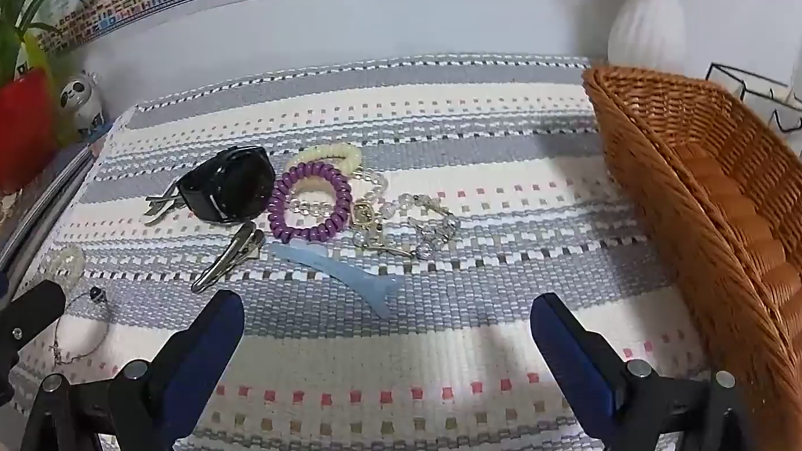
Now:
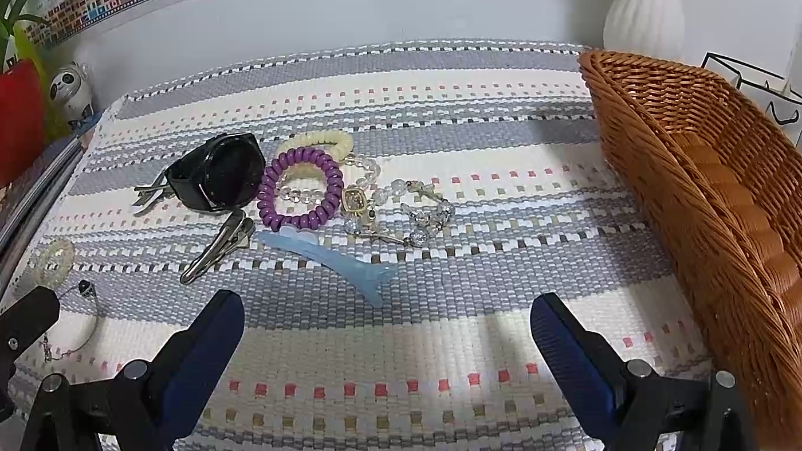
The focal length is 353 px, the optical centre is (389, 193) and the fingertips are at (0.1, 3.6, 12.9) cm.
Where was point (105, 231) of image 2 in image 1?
[116, 240]
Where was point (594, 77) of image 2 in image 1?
[597, 92]
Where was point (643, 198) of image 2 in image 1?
[645, 211]
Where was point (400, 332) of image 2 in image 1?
[405, 341]
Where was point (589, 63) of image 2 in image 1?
[592, 78]
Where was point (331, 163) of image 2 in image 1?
[340, 177]
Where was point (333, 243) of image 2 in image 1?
[341, 255]
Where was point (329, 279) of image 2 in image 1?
[337, 291]
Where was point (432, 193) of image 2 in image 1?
[438, 207]
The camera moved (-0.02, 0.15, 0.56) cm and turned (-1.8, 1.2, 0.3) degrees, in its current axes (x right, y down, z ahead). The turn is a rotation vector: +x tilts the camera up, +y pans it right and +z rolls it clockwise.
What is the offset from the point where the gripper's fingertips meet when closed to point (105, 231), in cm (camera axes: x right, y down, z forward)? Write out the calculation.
In image 1: (116, 240)
Lens distortion: too large to triangulate
Depth ≈ 20.4 cm
Right of the camera ≈ -21.8 cm
Down from the camera ≈ 2.9 cm
Offset = (right, down, depth) - fingertips = (-21.8, 2.9, 20.4) - (0.1, 3.6, 12.9) = (-21.9, -0.7, 7.5) cm
Between the fingers? no
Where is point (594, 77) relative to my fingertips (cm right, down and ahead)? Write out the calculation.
In image 1: (597, 92)
Lens distortion: too large to triangulate
Depth ≈ 17.6 cm
Right of the camera ≈ 12.2 cm
Down from the camera ≈ -6.9 cm
Offset = (right, down, depth) - fingertips = (12.2, -6.9, 17.6) - (0.1, 3.6, 12.9) = (12.1, -10.5, 4.7) cm
Between the fingers? no
